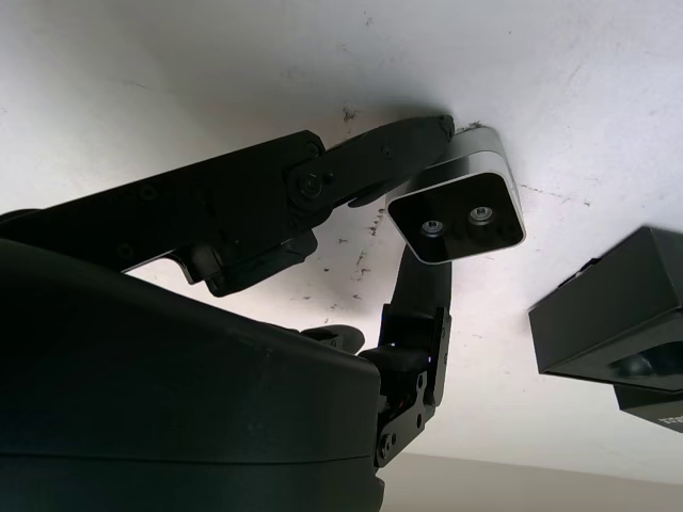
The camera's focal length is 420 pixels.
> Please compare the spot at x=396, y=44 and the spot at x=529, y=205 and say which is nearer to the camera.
spot at x=396, y=44
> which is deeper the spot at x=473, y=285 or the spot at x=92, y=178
spot at x=473, y=285
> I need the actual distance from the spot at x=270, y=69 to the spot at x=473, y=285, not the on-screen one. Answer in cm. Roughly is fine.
16
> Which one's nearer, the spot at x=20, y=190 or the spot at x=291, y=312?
spot at x=20, y=190
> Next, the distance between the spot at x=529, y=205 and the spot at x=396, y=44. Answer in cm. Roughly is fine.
9
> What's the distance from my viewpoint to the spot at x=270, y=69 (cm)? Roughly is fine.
13
